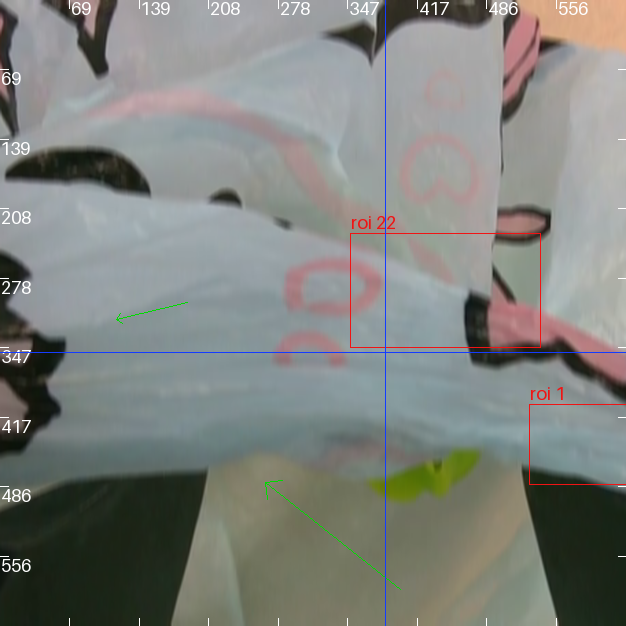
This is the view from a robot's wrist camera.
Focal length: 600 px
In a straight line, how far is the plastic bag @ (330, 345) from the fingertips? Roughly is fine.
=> 65 mm.
